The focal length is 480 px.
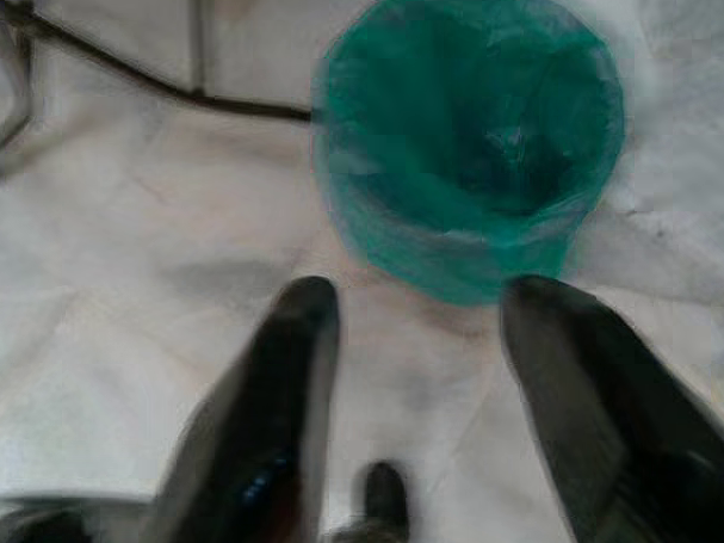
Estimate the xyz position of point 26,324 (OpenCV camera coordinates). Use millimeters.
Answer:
(-510, 80, 738)

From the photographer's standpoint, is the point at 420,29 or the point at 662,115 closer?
the point at 420,29

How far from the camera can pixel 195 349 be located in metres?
0.690

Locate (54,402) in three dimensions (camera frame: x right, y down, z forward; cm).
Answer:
(-44.4, 18.9, 70.1)

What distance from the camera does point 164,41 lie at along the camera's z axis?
844 mm

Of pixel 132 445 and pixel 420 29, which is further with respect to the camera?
pixel 132 445

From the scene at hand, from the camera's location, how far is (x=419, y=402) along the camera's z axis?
645 mm

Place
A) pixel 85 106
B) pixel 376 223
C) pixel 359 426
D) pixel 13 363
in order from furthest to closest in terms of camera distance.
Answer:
pixel 85 106 → pixel 13 363 → pixel 359 426 → pixel 376 223

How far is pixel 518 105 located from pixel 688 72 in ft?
1.307

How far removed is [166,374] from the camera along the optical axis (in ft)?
2.256

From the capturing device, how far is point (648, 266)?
2.166ft

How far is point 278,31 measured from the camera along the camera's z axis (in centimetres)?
82.5

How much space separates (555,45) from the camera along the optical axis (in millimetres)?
436

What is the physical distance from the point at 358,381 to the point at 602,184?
0.396m

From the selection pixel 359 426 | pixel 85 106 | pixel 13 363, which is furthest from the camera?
pixel 85 106

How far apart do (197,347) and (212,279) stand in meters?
0.100

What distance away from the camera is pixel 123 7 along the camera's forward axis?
866mm

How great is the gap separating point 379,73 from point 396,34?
41 mm

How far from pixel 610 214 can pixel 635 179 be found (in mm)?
66

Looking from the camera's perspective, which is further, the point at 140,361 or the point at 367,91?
the point at 140,361

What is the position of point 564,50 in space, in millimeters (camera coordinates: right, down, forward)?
(185, -201, 434)

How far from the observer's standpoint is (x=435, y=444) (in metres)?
0.632

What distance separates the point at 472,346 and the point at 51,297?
637mm
